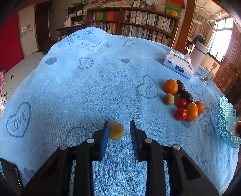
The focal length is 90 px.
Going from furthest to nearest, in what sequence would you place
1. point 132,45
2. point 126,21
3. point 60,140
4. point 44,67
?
point 126,21 > point 132,45 > point 44,67 > point 60,140

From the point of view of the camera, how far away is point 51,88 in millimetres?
156

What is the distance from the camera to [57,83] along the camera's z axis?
0.17 meters

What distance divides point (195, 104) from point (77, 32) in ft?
1.37

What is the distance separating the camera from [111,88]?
200mm

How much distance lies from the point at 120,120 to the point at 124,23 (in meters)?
1.49

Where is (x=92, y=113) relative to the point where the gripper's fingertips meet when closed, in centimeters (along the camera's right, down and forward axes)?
(-4.7, -0.9, 2.9)

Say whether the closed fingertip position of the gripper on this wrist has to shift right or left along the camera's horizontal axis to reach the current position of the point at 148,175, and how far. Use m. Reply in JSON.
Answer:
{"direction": "right", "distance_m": 0.019}

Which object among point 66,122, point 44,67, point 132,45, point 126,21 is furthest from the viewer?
point 126,21

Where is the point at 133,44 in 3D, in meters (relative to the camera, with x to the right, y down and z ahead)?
(0.062, -0.254, 0.372)

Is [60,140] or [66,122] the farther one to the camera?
[66,122]

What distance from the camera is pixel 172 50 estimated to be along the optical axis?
0.40 metres

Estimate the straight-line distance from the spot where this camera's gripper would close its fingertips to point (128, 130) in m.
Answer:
0.03

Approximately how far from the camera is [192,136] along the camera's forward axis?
146 millimetres

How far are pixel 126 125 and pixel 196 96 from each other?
260 millimetres

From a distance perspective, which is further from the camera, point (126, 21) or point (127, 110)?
point (126, 21)

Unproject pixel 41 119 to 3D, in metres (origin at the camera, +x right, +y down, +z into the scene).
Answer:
(-0.139, 0.036, 0.120)

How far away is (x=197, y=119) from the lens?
176 mm

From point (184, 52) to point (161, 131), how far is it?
10.697 ft

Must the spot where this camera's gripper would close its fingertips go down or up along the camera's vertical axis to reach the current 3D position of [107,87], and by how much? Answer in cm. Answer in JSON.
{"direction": "up", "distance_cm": 5.9}

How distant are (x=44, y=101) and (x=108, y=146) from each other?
14.7 centimetres

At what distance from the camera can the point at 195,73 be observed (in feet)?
1.10

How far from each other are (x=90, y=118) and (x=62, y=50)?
0.765ft

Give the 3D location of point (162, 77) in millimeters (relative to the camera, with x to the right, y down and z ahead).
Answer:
(127, -66, 252)

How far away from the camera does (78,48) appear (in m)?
0.24

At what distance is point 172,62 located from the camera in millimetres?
273

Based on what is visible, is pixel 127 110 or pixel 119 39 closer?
pixel 127 110
